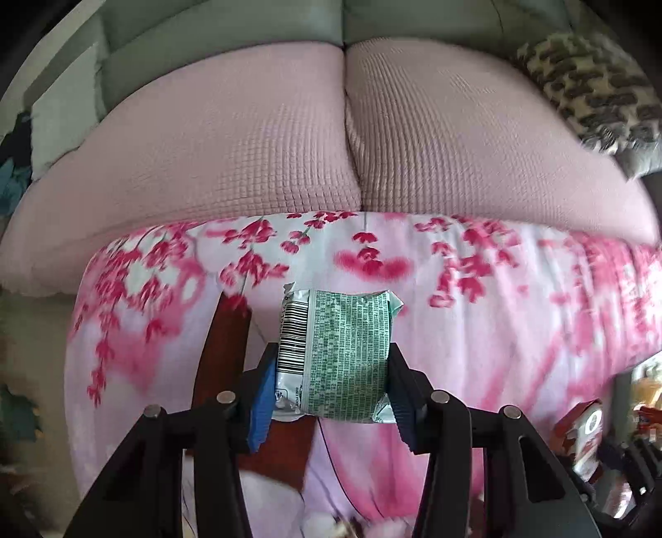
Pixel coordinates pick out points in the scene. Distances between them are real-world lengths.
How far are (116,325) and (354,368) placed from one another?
0.18 metres

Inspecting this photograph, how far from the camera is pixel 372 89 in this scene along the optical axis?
0.27m

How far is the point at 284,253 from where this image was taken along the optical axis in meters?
0.16

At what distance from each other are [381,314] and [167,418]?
0.304ft

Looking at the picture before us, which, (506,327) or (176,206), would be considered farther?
(176,206)

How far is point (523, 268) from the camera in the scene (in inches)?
5.94

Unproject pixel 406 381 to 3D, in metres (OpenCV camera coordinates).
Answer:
(0.028, 0.035, 0.084)

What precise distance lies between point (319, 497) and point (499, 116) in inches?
15.84

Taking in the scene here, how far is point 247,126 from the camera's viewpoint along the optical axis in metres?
0.23

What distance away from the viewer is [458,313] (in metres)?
0.14

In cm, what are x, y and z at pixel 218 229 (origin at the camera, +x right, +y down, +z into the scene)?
(-8.5, -4.2, 17.8)

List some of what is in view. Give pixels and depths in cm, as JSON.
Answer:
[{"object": "pink flowered cloth", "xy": [476, 331], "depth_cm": 13.7}]

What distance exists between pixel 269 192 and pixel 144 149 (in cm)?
22.6

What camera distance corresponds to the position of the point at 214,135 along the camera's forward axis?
0.760ft

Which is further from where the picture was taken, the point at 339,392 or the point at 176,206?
the point at 176,206

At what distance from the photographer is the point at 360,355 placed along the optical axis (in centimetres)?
9.9

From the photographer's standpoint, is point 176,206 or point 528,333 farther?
point 176,206

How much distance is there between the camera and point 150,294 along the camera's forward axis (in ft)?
0.50
